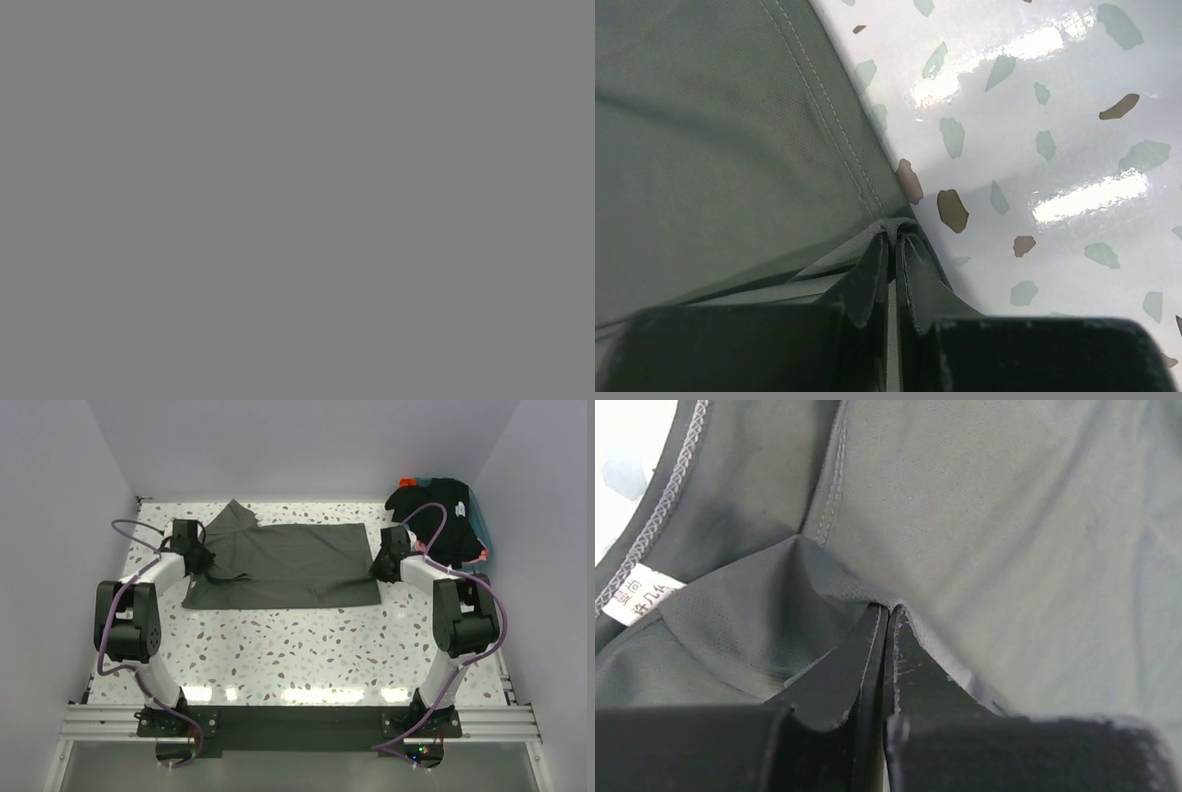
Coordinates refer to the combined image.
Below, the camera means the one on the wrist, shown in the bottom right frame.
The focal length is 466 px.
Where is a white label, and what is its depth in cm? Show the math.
Position in the image: (642, 595)
Edges: (628, 577), (652, 609)
Size in pixels = sqrt((652 - 628)**2 + (609 - 577)**2) = 40 px
True size ~ 1.4 cm
Depth = focal length * true size / size in pixels = 466 * 1.4 / 40 = 16.3 cm
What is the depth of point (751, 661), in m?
0.178
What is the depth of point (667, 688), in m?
0.171
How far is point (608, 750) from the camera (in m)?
0.031
